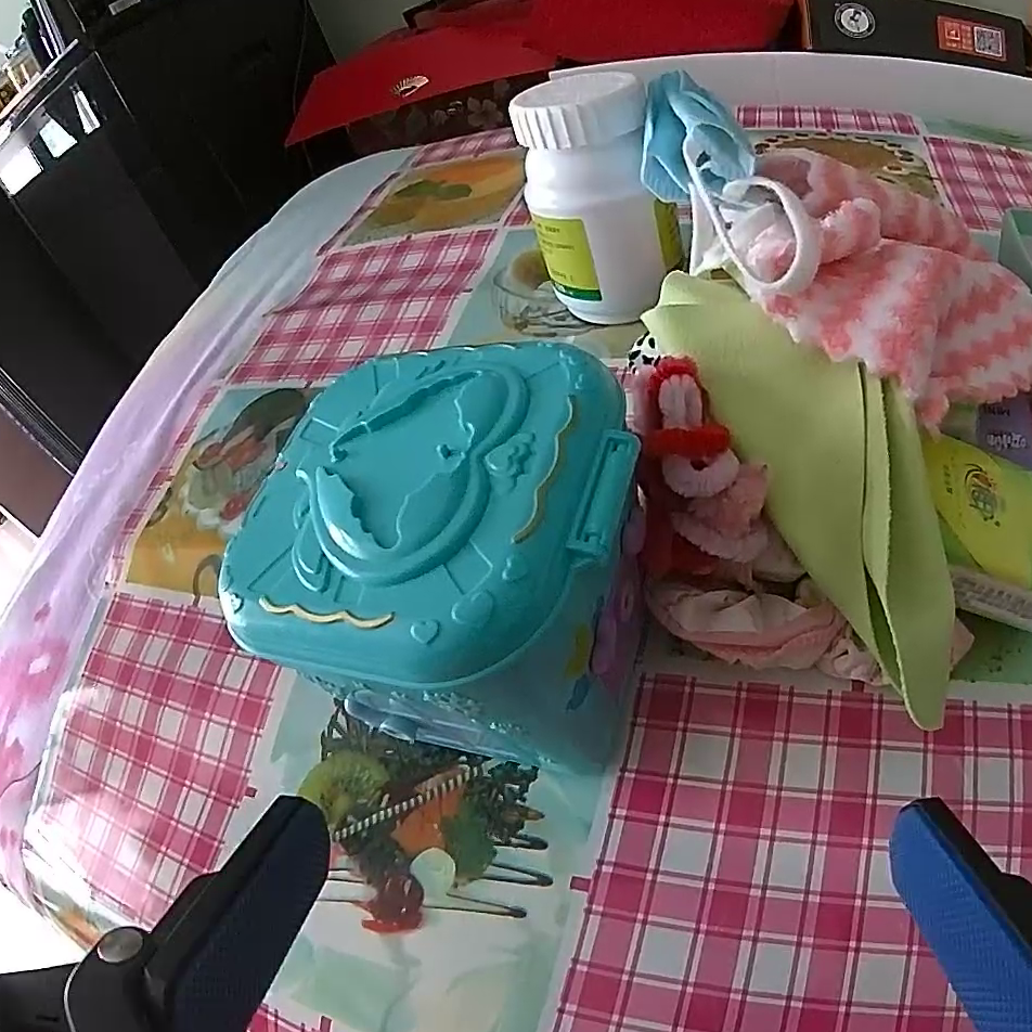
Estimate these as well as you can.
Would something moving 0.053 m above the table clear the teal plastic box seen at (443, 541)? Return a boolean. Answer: false
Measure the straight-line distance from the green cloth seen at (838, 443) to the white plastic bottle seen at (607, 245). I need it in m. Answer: 0.139
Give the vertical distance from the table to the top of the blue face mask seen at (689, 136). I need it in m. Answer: 0.107
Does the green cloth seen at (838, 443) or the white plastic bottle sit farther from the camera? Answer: white plastic bottle
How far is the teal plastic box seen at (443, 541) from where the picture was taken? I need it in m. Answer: 0.107
